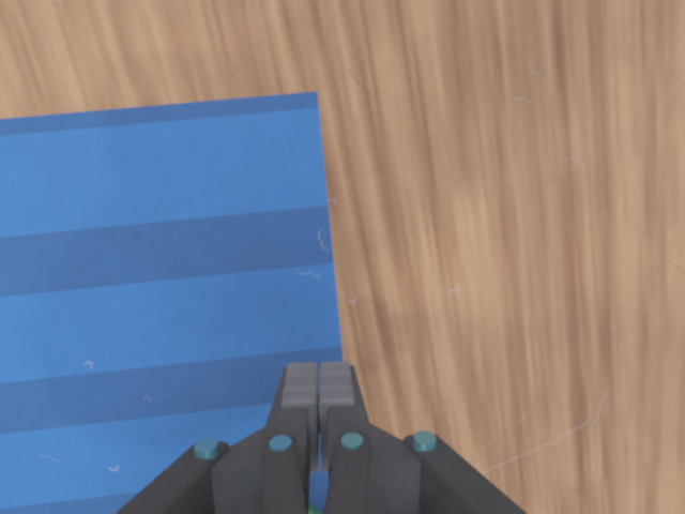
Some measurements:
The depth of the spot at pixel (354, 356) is 0.19 m.
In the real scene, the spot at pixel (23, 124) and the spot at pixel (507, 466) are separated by 0.24 m, point to point.
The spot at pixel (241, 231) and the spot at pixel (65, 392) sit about 0.10 m from each other.
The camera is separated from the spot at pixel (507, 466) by 0.21 m.
